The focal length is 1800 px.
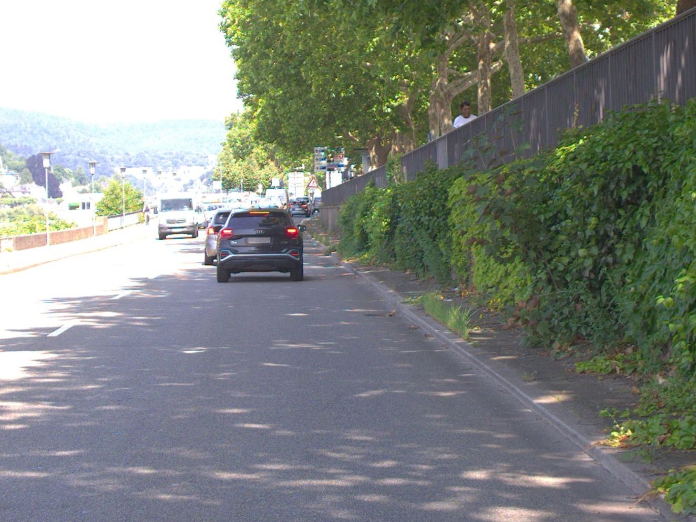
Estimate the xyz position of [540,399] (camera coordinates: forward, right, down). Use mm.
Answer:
(13423, 1426, 1018)

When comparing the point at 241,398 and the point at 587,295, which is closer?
the point at 241,398

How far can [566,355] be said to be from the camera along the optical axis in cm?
1615

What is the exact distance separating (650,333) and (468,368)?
2.99m

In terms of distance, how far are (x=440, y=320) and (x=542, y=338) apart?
19.0 feet

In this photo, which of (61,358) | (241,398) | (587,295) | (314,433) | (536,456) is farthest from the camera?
(61,358)

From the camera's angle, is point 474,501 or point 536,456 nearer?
point 474,501

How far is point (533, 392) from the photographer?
13.8m

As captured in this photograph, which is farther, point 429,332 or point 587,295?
point 429,332

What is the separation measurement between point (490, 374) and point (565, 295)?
122 centimetres

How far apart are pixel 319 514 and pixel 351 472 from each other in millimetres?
1345

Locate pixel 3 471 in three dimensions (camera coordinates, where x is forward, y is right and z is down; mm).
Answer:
(10202, -1958, 1192)

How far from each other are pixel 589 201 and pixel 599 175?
0.96 meters

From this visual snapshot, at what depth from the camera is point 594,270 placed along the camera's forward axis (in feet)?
50.2

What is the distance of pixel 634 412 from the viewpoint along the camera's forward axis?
12206 mm

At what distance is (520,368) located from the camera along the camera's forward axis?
1567cm

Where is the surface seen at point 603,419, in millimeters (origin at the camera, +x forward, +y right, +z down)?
(11864, 1673, 1031)

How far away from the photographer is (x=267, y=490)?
9.55 metres

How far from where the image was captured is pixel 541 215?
16.3 m

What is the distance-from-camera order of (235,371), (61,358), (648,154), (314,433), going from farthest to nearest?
(61,358), (235,371), (648,154), (314,433)

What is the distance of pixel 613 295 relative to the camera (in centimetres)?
1569

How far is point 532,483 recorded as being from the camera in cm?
995

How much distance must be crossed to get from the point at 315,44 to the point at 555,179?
1576 inches
